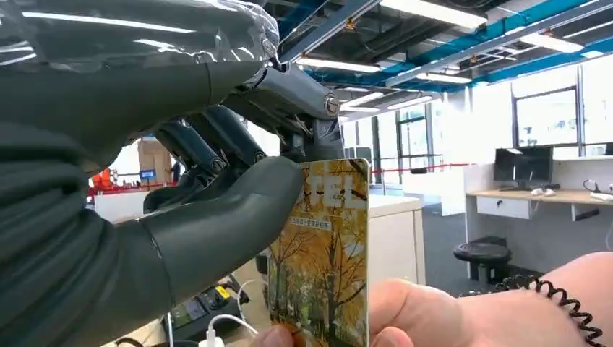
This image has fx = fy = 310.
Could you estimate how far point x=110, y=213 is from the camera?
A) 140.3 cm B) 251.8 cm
A

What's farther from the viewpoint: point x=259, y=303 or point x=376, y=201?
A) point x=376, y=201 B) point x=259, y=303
B

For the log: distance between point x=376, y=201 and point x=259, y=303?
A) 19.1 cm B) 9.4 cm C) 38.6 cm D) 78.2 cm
C

